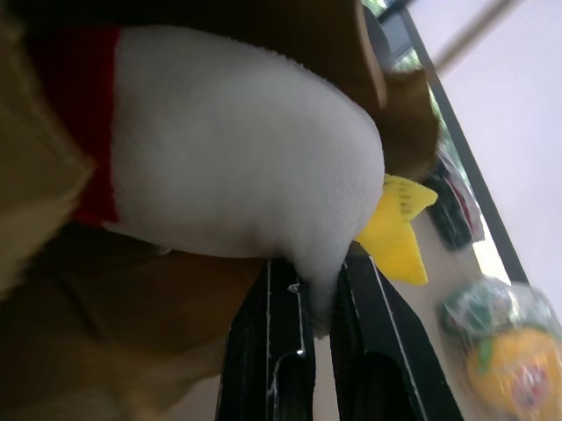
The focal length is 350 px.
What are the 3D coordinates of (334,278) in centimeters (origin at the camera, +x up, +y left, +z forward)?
(-1.4, -1.2, 7.3)

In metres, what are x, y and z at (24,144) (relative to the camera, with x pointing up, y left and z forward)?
(0.013, 0.051, 0.069)

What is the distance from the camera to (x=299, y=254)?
0.239 feet

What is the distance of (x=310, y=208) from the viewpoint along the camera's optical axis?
7.1 centimetres

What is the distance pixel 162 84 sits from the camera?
73mm

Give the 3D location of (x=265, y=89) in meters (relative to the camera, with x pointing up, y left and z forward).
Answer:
(0.025, 0.002, 0.072)

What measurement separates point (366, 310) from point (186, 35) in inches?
2.79

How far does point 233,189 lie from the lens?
7.3 centimetres

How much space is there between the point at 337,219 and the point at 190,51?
0.05 m

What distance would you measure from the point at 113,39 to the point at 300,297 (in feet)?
0.23

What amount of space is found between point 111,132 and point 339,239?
0.05m

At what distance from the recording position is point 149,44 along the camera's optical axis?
0.249 ft

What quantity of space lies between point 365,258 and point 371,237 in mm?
25

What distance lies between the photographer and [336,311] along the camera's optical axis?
7.3 centimetres

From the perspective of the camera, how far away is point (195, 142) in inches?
2.82

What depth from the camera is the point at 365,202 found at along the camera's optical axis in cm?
7.4

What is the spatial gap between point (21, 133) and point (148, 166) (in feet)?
0.08

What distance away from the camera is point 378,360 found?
0.197ft
